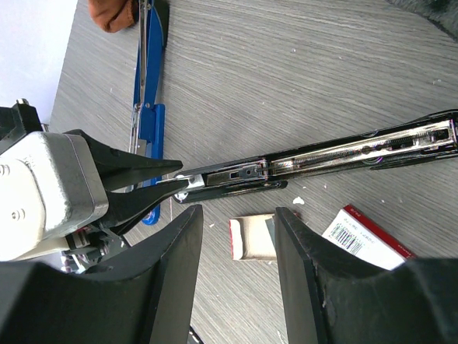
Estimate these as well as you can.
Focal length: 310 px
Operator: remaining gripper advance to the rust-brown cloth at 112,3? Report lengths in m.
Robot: 0.353
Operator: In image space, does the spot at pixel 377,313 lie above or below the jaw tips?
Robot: below
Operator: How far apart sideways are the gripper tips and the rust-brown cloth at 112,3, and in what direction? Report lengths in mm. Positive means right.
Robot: -171
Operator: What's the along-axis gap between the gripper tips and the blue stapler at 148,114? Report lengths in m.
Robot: 0.214
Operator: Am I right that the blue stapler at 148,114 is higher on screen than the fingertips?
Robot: yes
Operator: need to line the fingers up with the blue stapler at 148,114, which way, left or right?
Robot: left
